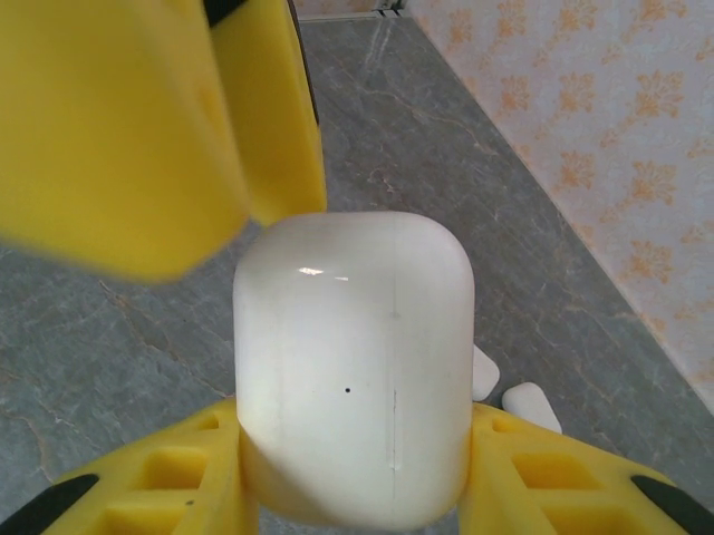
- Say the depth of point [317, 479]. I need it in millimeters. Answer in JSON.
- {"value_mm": 74}
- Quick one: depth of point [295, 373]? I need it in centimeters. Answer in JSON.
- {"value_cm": 7.3}
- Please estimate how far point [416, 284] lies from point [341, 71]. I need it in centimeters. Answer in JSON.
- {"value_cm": 57.7}
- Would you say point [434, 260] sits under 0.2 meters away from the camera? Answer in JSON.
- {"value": true}
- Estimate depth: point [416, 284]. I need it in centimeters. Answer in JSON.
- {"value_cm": 7.2}
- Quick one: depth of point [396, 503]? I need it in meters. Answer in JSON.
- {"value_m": 0.072}
